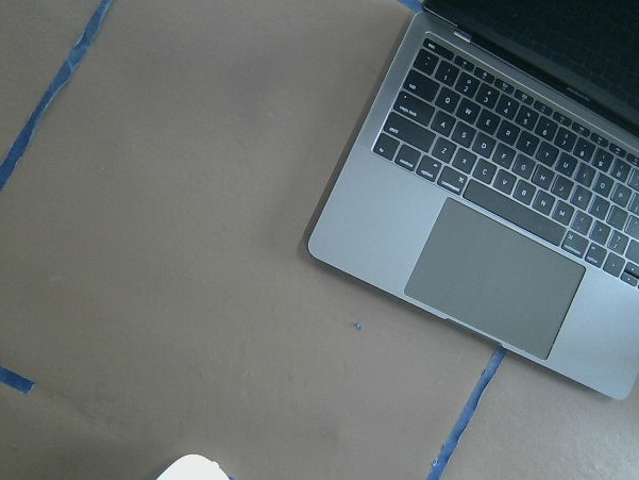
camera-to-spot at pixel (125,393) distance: 36.4 centimetres
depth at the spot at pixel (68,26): 35.7 centimetres
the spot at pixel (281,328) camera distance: 38.2 centimetres
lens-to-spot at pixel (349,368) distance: 39.0 centimetres
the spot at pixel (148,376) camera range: 36.7 centimetres
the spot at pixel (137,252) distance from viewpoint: 36.5 centimetres
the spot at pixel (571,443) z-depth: 42.0 centimetres
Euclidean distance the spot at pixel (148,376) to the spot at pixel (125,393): 2.0 centimetres
